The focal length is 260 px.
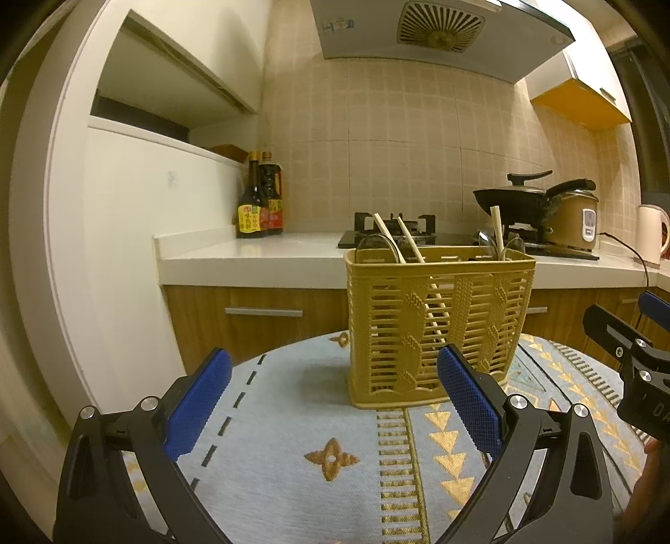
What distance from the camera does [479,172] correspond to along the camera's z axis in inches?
34.23

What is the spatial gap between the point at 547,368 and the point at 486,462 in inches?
7.13

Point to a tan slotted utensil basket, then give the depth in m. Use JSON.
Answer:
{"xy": [438, 327], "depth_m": 0.204}

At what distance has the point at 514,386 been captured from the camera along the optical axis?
0.23 m

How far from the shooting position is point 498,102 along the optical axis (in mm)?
771

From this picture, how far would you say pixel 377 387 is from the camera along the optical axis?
227mm

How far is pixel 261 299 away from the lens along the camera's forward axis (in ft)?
1.39

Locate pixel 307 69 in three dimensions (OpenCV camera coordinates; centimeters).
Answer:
(-11.6, -87.1, 81.3)

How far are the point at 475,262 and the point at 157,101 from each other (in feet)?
3.22

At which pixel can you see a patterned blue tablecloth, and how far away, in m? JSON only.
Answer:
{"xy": [302, 469], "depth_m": 0.162}

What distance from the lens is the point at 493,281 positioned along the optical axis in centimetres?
19.3

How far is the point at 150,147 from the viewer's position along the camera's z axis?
0.36 meters

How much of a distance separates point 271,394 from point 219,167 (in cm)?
64.9

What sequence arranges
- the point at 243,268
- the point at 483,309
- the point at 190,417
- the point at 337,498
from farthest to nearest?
1. the point at 243,268
2. the point at 483,309
3. the point at 337,498
4. the point at 190,417

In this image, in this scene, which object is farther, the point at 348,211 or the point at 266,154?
the point at 348,211

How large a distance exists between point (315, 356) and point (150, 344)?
0.34 meters

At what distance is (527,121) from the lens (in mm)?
772

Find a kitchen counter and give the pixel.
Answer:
[260, 251]

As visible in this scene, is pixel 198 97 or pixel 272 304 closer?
pixel 272 304

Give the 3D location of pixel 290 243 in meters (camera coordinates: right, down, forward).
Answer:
(-0.102, -0.079, 0.586)
